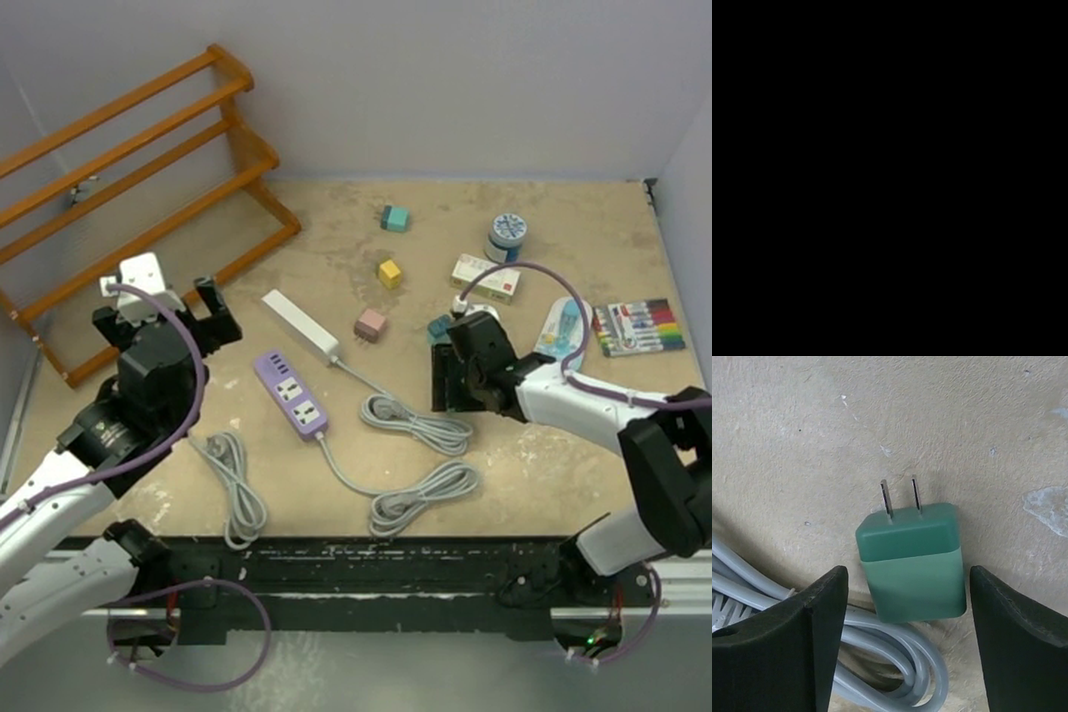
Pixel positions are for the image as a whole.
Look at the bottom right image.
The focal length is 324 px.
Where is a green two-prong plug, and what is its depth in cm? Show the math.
Pixel: (912, 560)
Edge pixels: (859, 556), (959, 543)
Size in pixels = sqrt((959 - 859)**2 + (556 - 543)**2) = 101 px
True size ~ 3.9 cm
Depth = focal length * true size / size in pixels = 324 * 3.9 / 101 = 12.5 cm
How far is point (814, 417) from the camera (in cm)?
13.9
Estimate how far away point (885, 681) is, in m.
0.182
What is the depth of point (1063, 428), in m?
0.130
